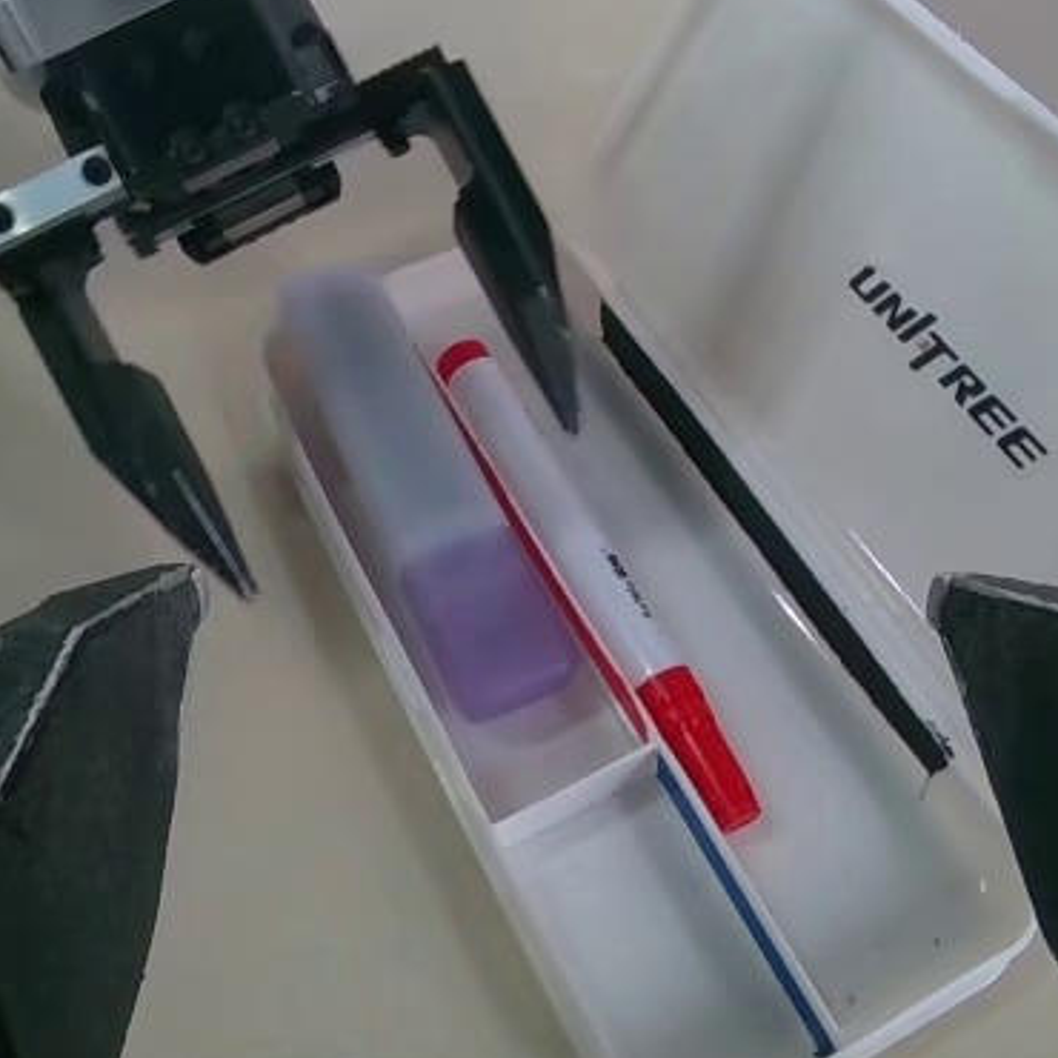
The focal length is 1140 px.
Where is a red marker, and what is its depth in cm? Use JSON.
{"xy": [601, 601], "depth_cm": 23.1}
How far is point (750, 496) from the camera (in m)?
0.247
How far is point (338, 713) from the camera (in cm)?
23.5
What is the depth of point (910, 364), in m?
0.218
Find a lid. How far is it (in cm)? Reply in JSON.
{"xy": [950, 344], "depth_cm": 21.2}
